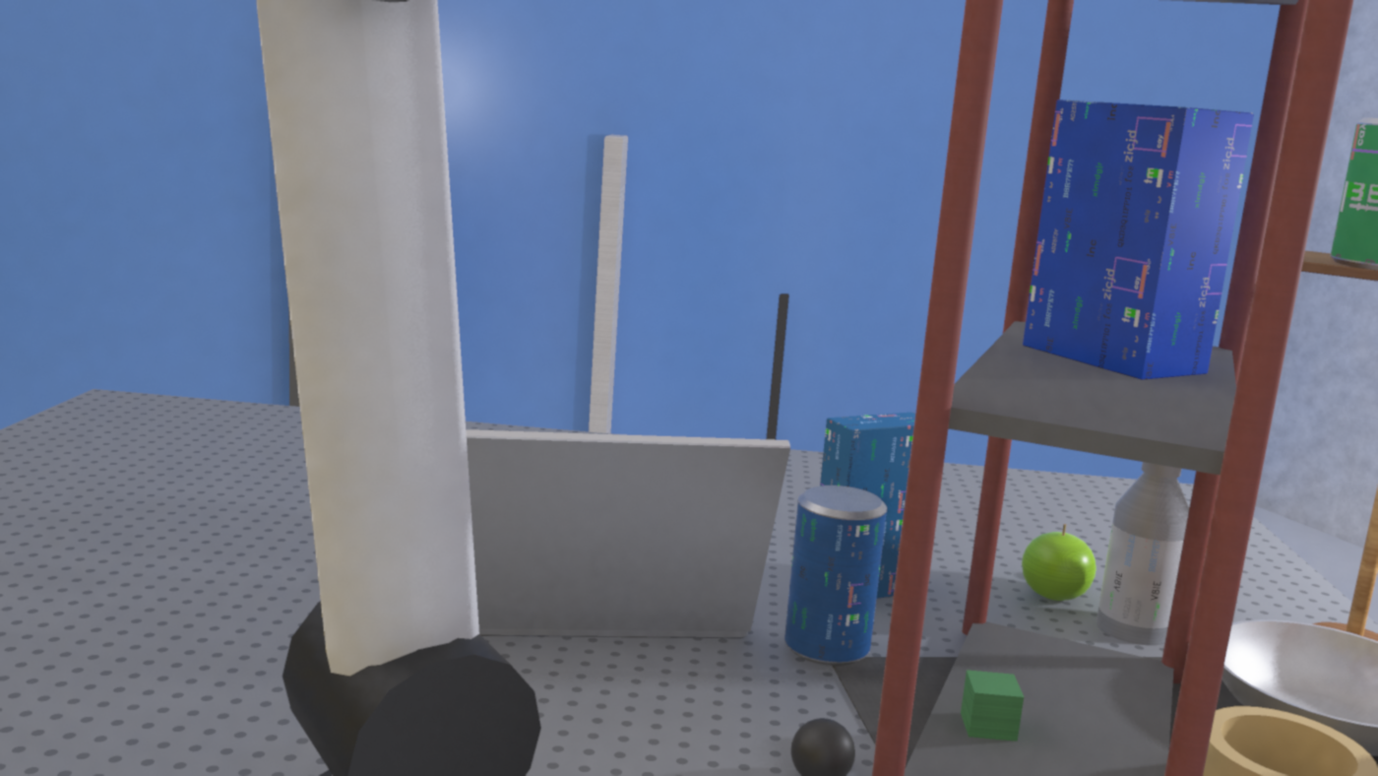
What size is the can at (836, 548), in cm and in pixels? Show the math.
Actual span ≈ 13.3 cm
Edges: (823, 664), (844, 486)
Span in the image = sqrt((844 - 823)^2 + (664 - 486)^2) = 179 px
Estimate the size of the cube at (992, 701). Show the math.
Actual span ≈ 4.2 cm
Edges: (989, 737), (995, 673)
Span in the image = sqrt((995 - 989)^2 + (737 - 673)^2) = 64 px
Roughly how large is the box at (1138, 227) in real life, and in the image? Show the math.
Actual span ≈ 16.1 cm
Edges: (1118, 372), (1155, 106)
Span in the image = sqrt((1155 - 1118)^2 + (372 - 106)^2) = 269 px
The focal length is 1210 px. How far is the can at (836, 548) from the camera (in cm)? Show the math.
Distance = focal length * actual span / span in the image = 1210 * 13.3 / 179 = 89.9 cm
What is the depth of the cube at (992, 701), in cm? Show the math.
Distance = focal length * actual span / span in the image = 1210 * 4.2 / 64 = 79.4 cm
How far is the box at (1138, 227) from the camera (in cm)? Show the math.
Distance = focal length * actual span / span in the image = 1210 * 16.1 / 269 = 72.4 cm
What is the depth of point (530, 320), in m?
2.993
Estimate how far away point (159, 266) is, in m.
2.594
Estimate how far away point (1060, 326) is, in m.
0.788
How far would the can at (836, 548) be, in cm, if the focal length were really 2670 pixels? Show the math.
Distance = focal length * actual span / span in the image = 2670 * 13.3 / 179 = 198.4 cm
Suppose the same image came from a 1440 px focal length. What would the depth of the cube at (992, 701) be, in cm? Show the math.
Distance = focal length * actual span / span in the image = 1440 * 4.2 / 64 = 94.5 cm
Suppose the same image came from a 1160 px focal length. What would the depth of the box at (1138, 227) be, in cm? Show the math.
Distance = focal length * actual span / span in the image = 1160 * 16.1 / 269 = 69.4 cm
